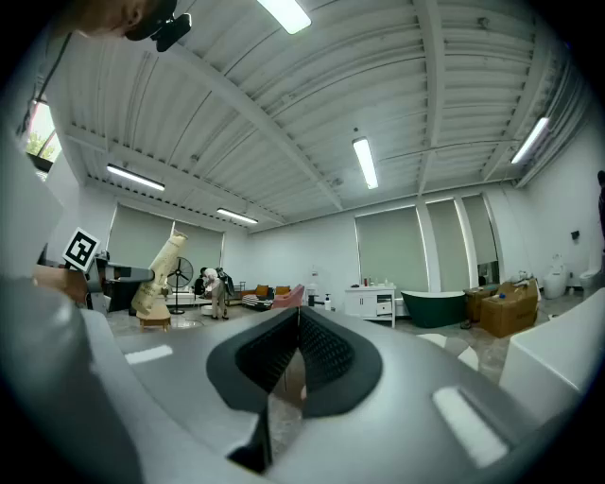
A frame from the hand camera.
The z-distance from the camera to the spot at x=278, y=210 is 382 cm.
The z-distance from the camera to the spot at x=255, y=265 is 489 cm.
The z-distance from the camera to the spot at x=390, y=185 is 267 cm.
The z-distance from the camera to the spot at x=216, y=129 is 138 cm.
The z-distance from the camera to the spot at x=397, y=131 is 142 cm.
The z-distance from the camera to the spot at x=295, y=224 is 437 cm.
